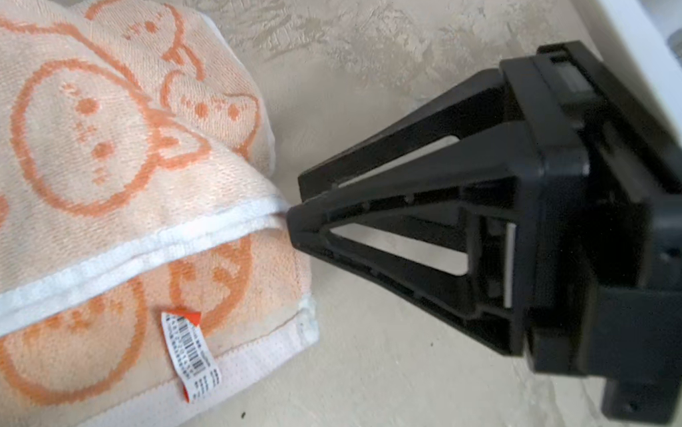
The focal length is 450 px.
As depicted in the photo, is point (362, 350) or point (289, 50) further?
point (289, 50)

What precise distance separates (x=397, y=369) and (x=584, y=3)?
167 millimetres

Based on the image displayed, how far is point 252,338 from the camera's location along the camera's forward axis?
0.612 feet

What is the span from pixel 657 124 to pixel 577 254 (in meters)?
0.035

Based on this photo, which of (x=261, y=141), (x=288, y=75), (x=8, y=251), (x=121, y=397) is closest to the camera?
(x=8, y=251)

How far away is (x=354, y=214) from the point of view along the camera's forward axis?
15.1cm

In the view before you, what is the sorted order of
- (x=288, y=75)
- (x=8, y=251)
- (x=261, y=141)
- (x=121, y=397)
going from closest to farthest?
(x=8, y=251) → (x=121, y=397) → (x=261, y=141) → (x=288, y=75)

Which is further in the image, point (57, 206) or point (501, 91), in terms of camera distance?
point (501, 91)

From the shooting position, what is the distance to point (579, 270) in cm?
12.3

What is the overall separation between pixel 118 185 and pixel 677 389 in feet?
0.508

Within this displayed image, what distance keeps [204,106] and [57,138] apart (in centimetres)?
7.1

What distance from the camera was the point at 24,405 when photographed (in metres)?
0.126

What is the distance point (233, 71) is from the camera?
0.733 ft

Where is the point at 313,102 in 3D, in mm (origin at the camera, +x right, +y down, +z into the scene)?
(-19, -63, 267)

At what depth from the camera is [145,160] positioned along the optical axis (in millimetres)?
140

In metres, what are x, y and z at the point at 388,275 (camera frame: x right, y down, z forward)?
(0.014, 0.019, 0.160)

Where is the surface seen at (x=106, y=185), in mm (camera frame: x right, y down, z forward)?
(-76, -8, 132)

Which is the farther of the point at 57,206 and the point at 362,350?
the point at 362,350

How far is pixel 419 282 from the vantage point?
159 millimetres

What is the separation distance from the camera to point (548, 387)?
0.901 ft

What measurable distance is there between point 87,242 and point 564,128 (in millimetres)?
139

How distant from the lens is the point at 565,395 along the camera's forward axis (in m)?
0.279

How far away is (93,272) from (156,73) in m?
0.091
